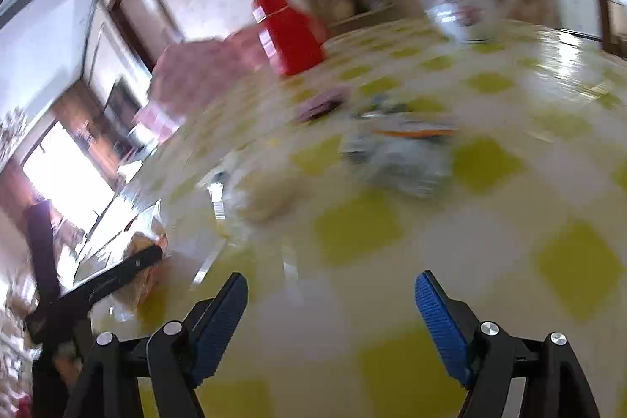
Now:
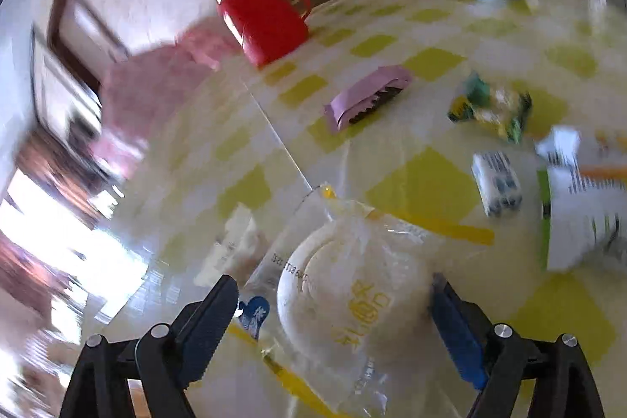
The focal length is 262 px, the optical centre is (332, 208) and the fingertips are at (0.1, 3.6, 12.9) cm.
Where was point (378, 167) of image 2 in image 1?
[308, 142]
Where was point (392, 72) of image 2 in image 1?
[342, 90]
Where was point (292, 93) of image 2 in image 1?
[294, 98]
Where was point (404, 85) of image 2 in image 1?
[344, 99]
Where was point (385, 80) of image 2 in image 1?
[332, 95]
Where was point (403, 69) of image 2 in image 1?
[348, 88]
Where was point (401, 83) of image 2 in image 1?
[341, 97]
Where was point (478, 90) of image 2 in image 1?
[378, 101]
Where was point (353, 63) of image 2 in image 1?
[337, 82]
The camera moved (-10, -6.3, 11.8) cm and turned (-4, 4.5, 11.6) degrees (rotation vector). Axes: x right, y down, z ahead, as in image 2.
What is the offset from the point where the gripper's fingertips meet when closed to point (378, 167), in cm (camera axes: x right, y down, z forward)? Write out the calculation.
In image 1: (308, 142)
Lens distortion: small
Without the rotation = (308, 142) rotated by (4, -4.5, -11.6) degrees = (271, 130)
Parallax in x = 271 - 378 = -107 px
Pixels from centre = 271 - 332 = -61 px
Depth = (focal length · move right - pixels from centre · move ahead) / parallax = (262 · (-10) - (-61) · 11.8) / (-107) = (-2620 - (-719.8)) / (-107) = -1900.2 / (-107) = 17.8 cm
Right of the camera = (x - centre x) · depth / focal length = (378 - 332) · 17.8 / 262 = 3.1 cm
Down from the camera = (y - centre y) · depth / focal length = (167 - 208) · 17.8 / 262 = -2.8 cm
Offset = (right, down, depth) - fingertips = (3.1, -2.8, 17.8) - (0.1, 3.6, 12.9) = (3.0, -6.4, 4.9) cm
Would the fingertips close on that exact spot? no
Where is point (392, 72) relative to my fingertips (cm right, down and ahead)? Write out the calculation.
In image 1: (342, 90)
Lens distortion: too large to triangulate
Depth by eye ≈ 19.8 cm
Right of the camera ≈ 5.1 cm
Down from the camera ≈ -11.7 cm
Offset = (right, down, depth) - fingertips = (5.1, -11.7, 19.8) - (0.1, 3.6, 12.9) = (5.0, -15.3, 6.9) cm
Would the fingertips close on that exact spot? no
